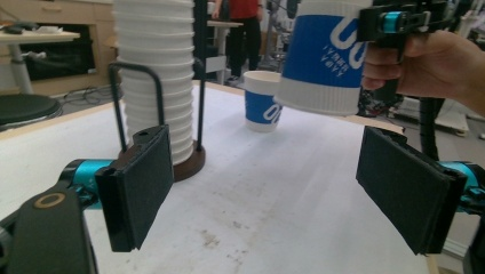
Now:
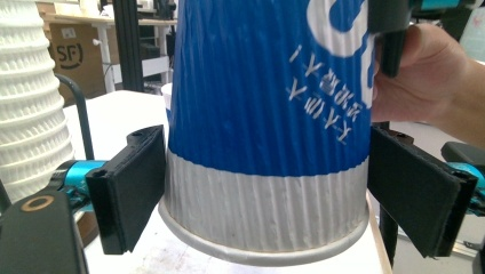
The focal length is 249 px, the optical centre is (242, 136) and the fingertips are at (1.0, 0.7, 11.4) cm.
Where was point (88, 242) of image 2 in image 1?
[196, 172]
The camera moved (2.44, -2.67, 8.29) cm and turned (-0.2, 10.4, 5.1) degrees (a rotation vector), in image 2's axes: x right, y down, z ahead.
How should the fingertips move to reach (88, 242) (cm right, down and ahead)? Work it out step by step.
Match in image 1: (196, 172)
Lens distortion: small
With the camera's turn undone = (196, 172) rotated by (0.2, -10.4, -5.1) degrees = (151, 179)
Parallax in x = 151 − 88 = 63 px
Pixels from centre = 151 − 242 = -91 px
Depth = (focal length × move right − pixels from centre × move ahead) / parallax = (249 × 2.44 − (-91) × 8.29) / 63 = (607.56 − (-754.39)) / 63 = 1361.95 / 63 = 21.6 cm
Right of the camera ≈ -13.5 cm
Down from the camera ≈ 9.3 cm
Offset = (right, down, depth) − fingertips = (-13.5, 9.3, 21.6) − (1.0, 0.7, 11.4) = (-14.5, 8.6, 10.2) cm
Is that point where the fingertips would close? no
